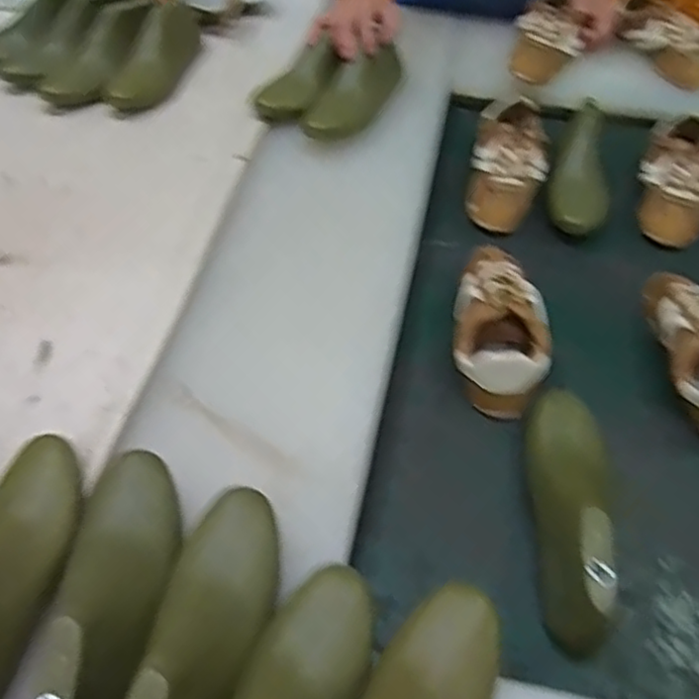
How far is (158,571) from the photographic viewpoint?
0.505m

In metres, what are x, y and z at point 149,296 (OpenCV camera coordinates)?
(-0.223, -0.059, 0.746)

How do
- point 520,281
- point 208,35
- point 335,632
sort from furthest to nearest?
1. point 208,35
2. point 520,281
3. point 335,632

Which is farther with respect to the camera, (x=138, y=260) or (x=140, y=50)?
(x=140, y=50)

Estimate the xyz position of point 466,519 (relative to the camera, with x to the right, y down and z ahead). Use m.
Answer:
(0.112, 0.163, 0.640)

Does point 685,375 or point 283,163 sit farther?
point 283,163

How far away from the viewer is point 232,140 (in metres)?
0.934

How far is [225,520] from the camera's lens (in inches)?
20.92

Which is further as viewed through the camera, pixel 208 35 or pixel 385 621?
pixel 208 35

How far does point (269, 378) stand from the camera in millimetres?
630

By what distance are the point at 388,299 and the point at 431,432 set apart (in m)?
0.144

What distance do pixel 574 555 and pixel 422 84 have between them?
0.766m

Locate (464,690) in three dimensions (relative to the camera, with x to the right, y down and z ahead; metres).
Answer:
(0.080, 0.236, 0.462)

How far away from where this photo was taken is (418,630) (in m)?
0.483

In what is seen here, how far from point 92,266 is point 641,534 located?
65.0 centimetres

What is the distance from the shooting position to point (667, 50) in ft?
3.417

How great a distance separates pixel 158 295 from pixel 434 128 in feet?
1.593

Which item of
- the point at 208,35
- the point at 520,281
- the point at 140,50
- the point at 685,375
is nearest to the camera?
the point at 685,375

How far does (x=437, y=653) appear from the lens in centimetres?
47.0

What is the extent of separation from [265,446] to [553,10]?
0.880 m

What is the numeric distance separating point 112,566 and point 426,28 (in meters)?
1.011

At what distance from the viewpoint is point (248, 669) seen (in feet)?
1.507

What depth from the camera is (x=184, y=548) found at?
1.712ft
